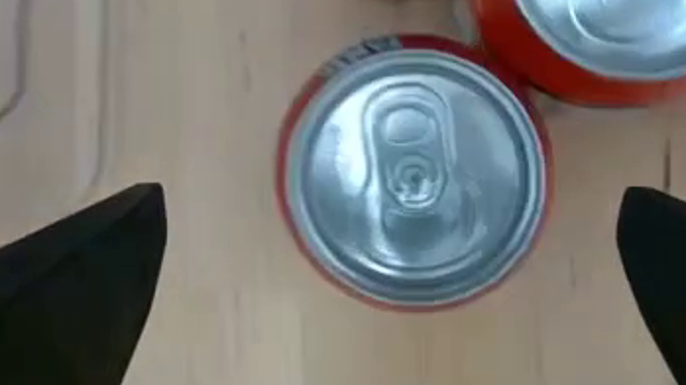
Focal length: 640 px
the red-and-white Spindrift can @ x=411, y=138 width across - 57 mm
camera-to-red-and-white Spindrift can @ x=411, y=138 distance - 135 mm
